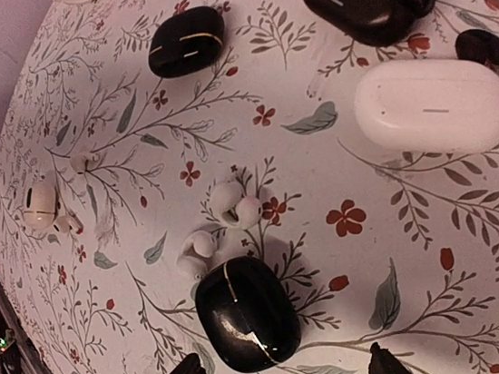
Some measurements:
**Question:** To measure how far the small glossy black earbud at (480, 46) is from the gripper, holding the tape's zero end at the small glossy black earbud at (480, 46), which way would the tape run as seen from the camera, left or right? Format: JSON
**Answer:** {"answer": "left"}

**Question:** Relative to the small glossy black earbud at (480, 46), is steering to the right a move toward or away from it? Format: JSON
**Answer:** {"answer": "toward"}

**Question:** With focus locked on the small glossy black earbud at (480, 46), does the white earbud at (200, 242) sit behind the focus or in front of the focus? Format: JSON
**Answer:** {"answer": "behind the focus"}

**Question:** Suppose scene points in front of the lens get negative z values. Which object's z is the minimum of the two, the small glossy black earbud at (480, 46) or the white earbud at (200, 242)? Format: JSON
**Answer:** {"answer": "the white earbud"}

